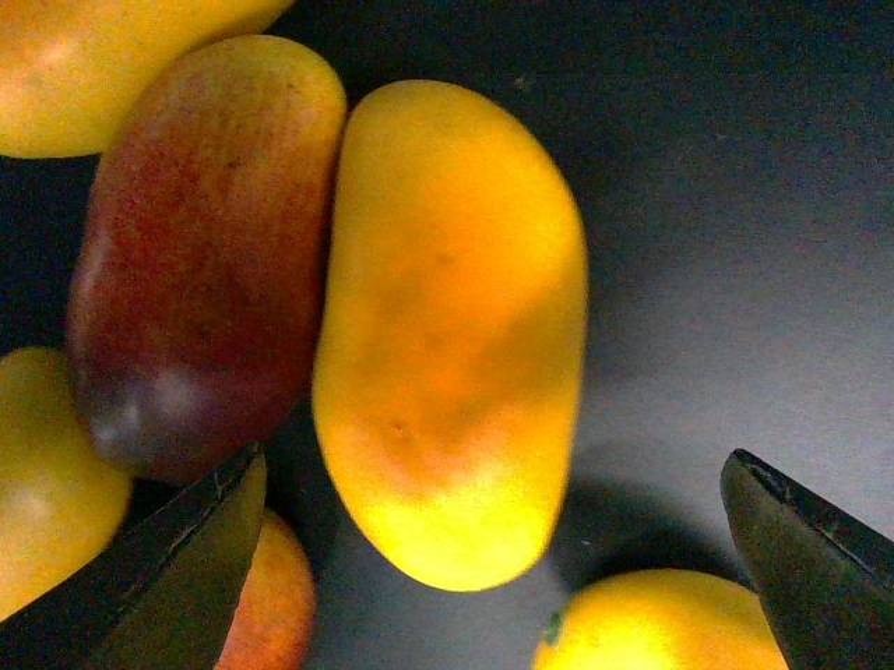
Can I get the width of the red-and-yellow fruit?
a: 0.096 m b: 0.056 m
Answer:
b
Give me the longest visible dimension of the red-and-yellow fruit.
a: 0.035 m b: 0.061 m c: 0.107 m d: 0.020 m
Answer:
c
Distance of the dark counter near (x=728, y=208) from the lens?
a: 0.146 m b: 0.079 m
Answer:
a
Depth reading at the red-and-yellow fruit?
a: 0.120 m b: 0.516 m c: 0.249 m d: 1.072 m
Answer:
a
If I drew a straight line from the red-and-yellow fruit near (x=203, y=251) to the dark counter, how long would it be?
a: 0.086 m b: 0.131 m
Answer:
b
